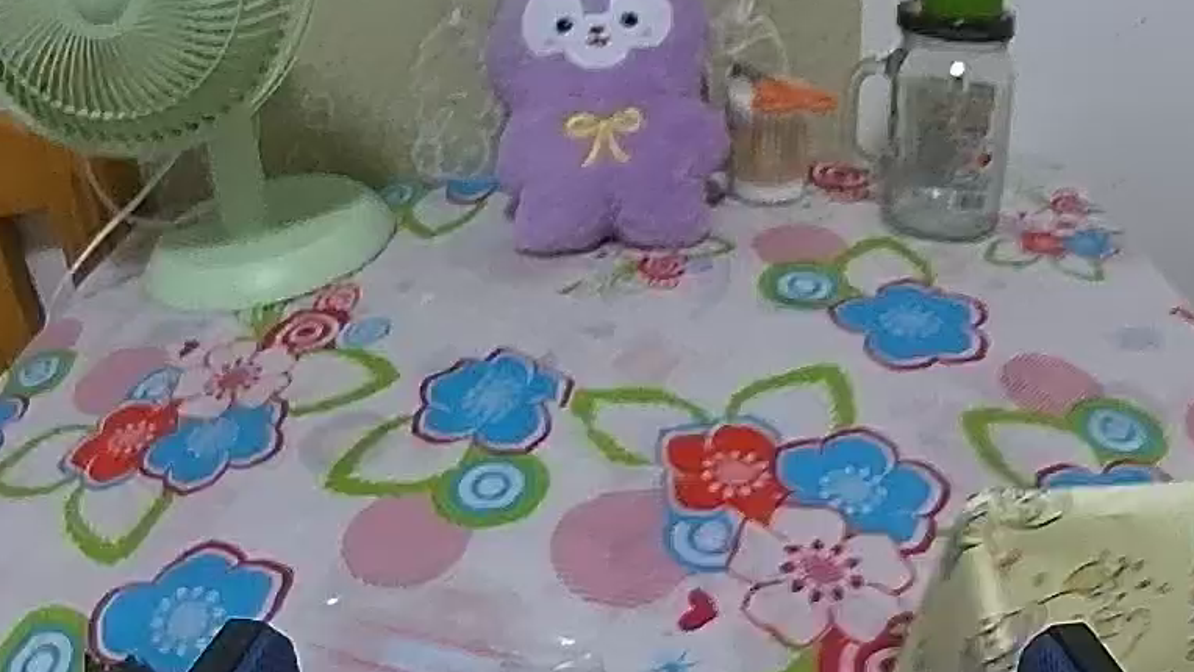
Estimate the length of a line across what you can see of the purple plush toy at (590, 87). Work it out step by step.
Real size ≈ 12.4 cm
Edge pixels: (500, 97), (704, 76)
Apparent size = √((704 - 500)² + (97 - 76)²) = 205 px
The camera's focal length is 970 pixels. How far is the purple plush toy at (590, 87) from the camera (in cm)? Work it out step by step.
Depth = focal length · real size / apparent size = 970 · 12.4 / 205 = 58.7 cm
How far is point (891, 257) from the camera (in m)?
0.558
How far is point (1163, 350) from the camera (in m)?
0.462
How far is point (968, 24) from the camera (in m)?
0.502
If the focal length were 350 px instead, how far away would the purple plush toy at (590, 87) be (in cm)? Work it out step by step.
Depth = focal length · real size / apparent size = 350 · 12.4 / 205 = 21.2 cm
